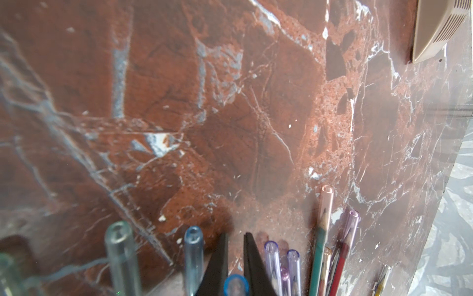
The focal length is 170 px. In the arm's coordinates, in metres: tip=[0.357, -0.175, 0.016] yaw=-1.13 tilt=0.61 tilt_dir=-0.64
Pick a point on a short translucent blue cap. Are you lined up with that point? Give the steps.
Short translucent blue cap: at (236, 285)
Going straight down, the gripper lands at: (231, 236)
Gap right in the picture ≈ -0.013 m (as if seen from straight overhead; perspective puts the point's pixel right of the landing spot)
Gap up in the picture ≈ 0.002 m
Picture right, in the arm's axes = (cos(yaw), sin(yaw)) = (cos(-1.13), sin(-1.13)) = (0.427, -0.904)
Picture up, in the arm's axes = (-sin(yaw), cos(yaw)) = (0.904, 0.427)
Move = gap right * picture right + gap up * picture up = -0.013 * (0.427, -0.904) + 0.002 * (0.904, 0.427) = (-0.004, 0.013) m
Target = tip + move = (0.357, -0.175) + (-0.004, 0.013) = (0.353, -0.162) m
Length of the move = sqrt((-0.004)^2 + 0.013^2) = 0.014 m
Lined up (within 0.02 m)? 0.014 < 0.02, so yes
